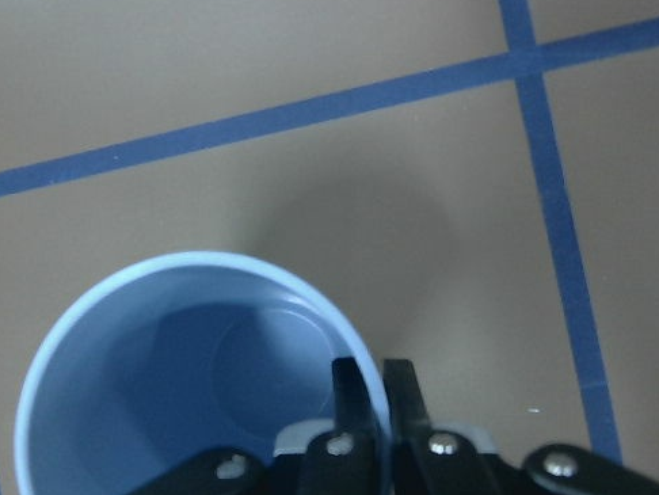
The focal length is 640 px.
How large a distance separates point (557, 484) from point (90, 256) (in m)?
0.200

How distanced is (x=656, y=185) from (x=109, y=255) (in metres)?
0.204

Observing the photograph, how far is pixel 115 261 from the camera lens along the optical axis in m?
0.248

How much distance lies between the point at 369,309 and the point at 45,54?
16.2 centimetres

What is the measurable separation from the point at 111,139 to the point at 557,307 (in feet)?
0.589

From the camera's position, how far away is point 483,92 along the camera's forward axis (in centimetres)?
22.8

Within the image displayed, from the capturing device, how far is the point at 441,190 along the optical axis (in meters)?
0.231

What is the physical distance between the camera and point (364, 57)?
234 millimetres

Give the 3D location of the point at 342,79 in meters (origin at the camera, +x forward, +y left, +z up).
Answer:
(0.235, -0.005, 0.062)

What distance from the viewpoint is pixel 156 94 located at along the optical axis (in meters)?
0.245

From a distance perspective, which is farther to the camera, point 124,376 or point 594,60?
point 594,60

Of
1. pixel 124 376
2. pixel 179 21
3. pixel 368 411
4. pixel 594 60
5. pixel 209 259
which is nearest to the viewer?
pixel 368 411

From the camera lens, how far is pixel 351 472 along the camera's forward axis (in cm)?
10.6

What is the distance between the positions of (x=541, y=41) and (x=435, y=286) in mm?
95

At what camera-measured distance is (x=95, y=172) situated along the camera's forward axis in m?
0.249

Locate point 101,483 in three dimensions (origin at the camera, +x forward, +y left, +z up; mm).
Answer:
(166, 60, -62)

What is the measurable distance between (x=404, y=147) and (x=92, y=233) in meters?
0.126

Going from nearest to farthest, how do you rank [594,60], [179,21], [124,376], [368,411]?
1. [368,411]
2. [124,376]
3. [594,60]
4. [179,21]

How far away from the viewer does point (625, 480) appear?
0.336ft

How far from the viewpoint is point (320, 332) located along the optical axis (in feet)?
0.747

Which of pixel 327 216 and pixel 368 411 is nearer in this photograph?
pixel 368 411

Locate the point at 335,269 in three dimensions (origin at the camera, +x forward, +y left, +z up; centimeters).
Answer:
(23.6, -0.2, -0.8)

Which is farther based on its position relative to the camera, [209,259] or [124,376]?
[124,376]
